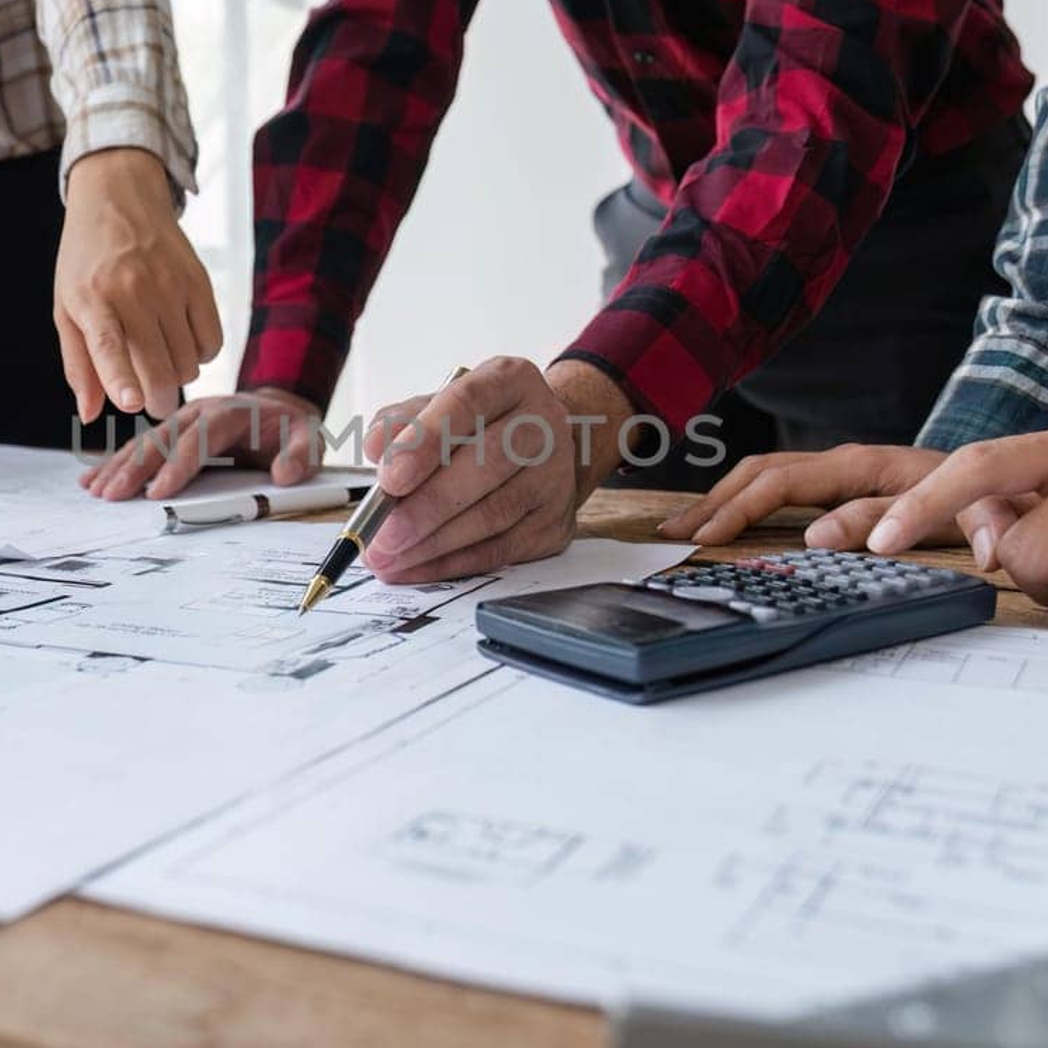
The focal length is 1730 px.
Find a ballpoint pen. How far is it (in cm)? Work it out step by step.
Position in the image: (358, 528)
Endpoints: (306, 611), (462, 368)
Size in the image = √((462 - 306)² + (611 - 368)²) = 289 px
True size ≈ 12.7 cm
Depth = focal length × true size / size in the image = 1730 × 12.7 / 289 = 76.0 cm
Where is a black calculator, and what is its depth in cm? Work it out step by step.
Position in the image: (729, 622)
Endpoints: (483, 649), (991, 595)
Size in the image = √((991 - 483)² + (649 - 595)²) = 511 px
True size ≈ 18.4 cm
Depth = focal length × true size / size in the image = 1730 × 18.4 / 511 = 62.3 cm
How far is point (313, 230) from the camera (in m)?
1.318
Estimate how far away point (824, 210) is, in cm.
103.2
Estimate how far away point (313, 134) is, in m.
1.329
